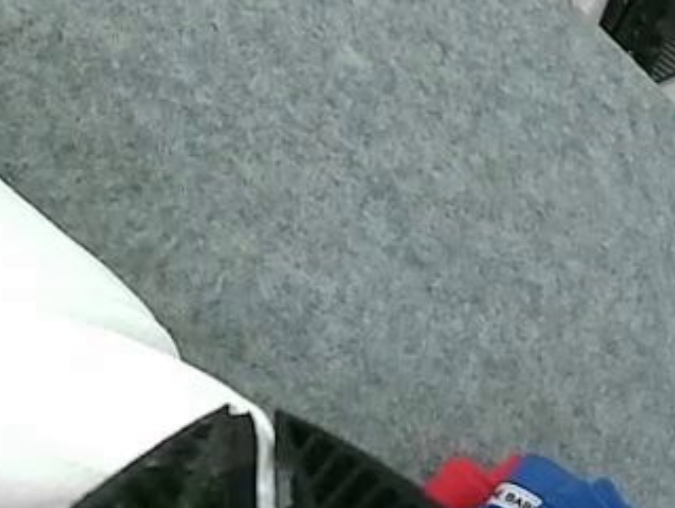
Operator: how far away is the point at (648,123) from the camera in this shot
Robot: 493 mm.
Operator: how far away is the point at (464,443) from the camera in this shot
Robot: 397 mm.
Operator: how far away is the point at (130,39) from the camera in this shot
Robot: 365 mm.
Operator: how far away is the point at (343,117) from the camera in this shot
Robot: 404 mm.
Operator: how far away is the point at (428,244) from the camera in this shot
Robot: 410 mm.
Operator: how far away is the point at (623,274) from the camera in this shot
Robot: 462 mm.
